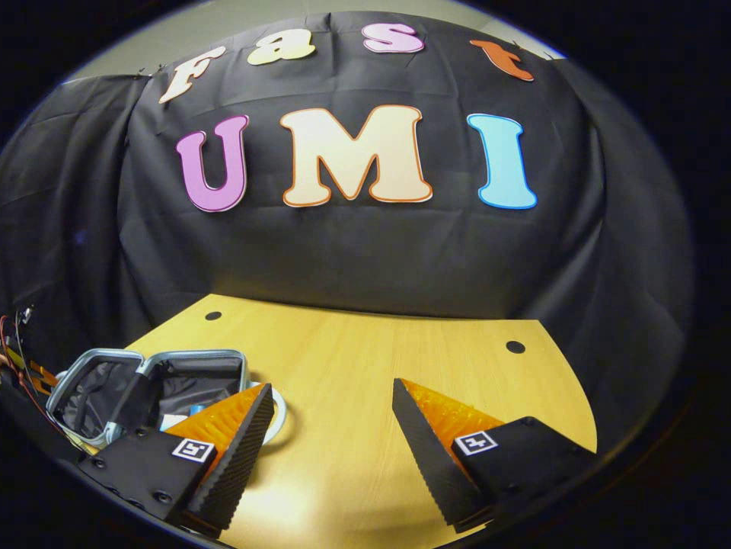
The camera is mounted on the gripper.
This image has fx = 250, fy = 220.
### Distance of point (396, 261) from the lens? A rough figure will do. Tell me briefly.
Point (396, 261) sits about 0.59 m away.

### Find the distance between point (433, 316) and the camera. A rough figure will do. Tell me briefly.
Close to 0.65 m.

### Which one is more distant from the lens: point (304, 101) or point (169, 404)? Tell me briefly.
The more distant is point (304, 101).

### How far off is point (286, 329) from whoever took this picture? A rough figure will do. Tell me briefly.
About 0.58 m.

